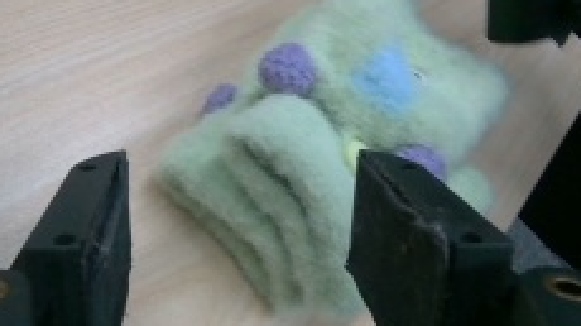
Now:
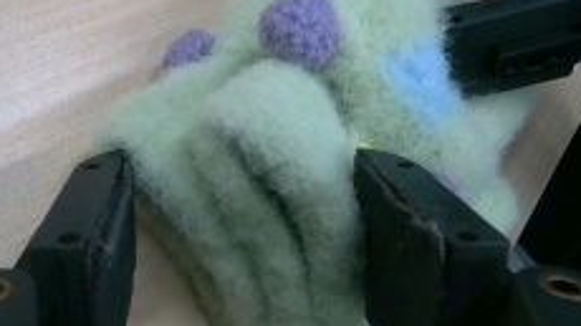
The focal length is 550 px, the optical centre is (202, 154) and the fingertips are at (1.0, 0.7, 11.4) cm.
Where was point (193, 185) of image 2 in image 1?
[226, 186]
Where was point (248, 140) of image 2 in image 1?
[252, 140]
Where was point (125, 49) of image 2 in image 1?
[176, 100]
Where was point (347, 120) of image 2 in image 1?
[338, 125]
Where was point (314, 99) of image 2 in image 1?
[307, 114]
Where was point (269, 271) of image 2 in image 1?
[287, 230]
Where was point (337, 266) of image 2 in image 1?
[334, 226]
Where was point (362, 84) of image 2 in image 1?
[338, 96]
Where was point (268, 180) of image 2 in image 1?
[273, 167]
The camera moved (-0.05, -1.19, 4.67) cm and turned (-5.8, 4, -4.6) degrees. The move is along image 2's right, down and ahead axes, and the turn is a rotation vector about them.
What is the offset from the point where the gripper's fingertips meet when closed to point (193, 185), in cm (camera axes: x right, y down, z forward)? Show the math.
Same point in image 1: (226, 186)
Lens distortion: small
With the camera's turn undone = (226, 186) rotated by (5.8, -4, 4.6) degrees = (187, 131)
Disparity in y = 131 - 185 = -54 px
Pixels from centre = 131 - 154 = -23 px
Depth = (focal length * move down - pixels from centre * move ahead) / disparity = (550 * (-1.19) - (-23) * 4.67) / (-54) = (-654.5 - (-107.41)) / (-54) = -547.09 / (-54) = 10.1 cm
Right of the camera = (x - centre x) * depth / focal length = (193 - 202) * 10.1 / 550 = -0.2 cm
Down from the camera = (y - centre y) * depth / focal length = (185 - 154) * 10.1 / 550 = 0.6 cm
Offset = (right, down, depth) - fingertips = (-0.2, 0.6, 10.1) - (1.0, 0.7, 11.4) = (-1.2, -0.1, -1.3) cm
Between the fingers? yes
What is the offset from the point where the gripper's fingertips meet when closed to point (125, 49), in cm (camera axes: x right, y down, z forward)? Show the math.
Same point in image 1: (176, 100)
Lens distortion: small
With the camera's turn undone = (176, 100) rotated by (5.8, -4, 4.6) degrees = (143, 39)
Disparity in x = 143 - 125 = 18 px
Pixels from centre = 143 - 202 = -59 px
Depth = (focal length * move right - pixels from centre * move ahead) / disparity = (550 * (-0.05) - (-59) * 4.67) / 18 = (-27.5 - (-275.53)) / 18 = 248.03 / 18 = 13.8 cm
Right of the camera = (x - centre x) * depth / focal length = (125 - 202) * 13.8 / 550 = -1.9 cm
Down from the camera = (y - centre y) * depth / focal length = (49 - 154) * 13.8 / 550 = -2.6 cm
Offset = (right, down, depth) - fingertips = (-1.9, -2.6, 13.8) - (1.0, 0.7, 11.4) = (-2.9, -3.3, 2.4) cm
Between the fingers? no
